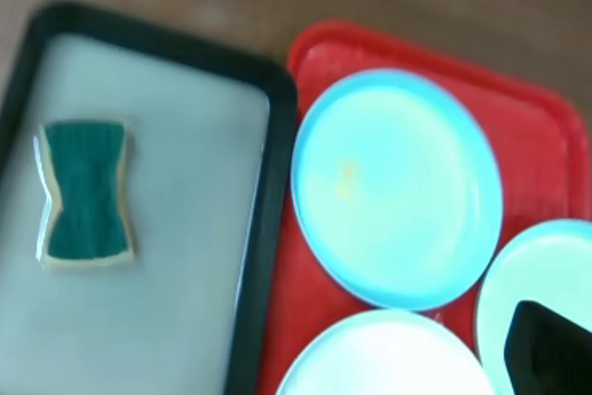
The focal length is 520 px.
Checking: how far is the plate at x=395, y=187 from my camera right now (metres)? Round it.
Approximately 0.42 metres.
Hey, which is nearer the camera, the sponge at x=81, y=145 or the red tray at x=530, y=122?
Looks like the sponge.
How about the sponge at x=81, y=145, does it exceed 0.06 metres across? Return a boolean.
false
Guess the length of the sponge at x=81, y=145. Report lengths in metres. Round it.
close to 0.09 metres
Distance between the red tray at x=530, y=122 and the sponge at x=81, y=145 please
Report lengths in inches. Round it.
Just about 16 inches.
